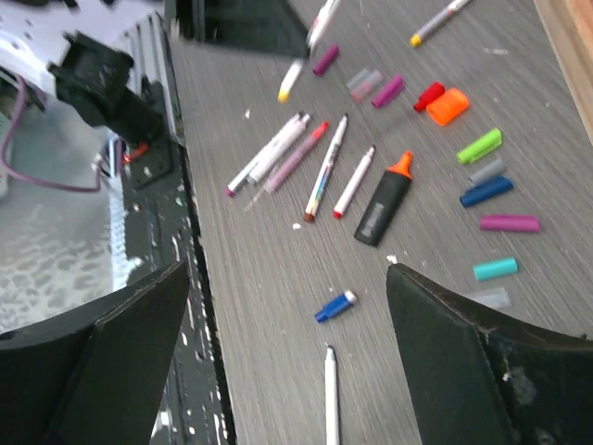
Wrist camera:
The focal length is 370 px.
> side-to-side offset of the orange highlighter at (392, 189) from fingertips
96 millimeters to the right
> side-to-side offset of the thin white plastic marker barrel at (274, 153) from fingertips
18 millimeters to the left
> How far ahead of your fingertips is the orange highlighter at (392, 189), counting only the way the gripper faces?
162 millimeters
